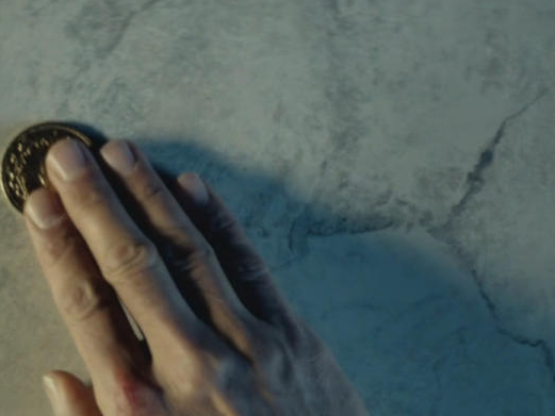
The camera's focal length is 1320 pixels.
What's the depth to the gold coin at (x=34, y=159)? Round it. 19 in
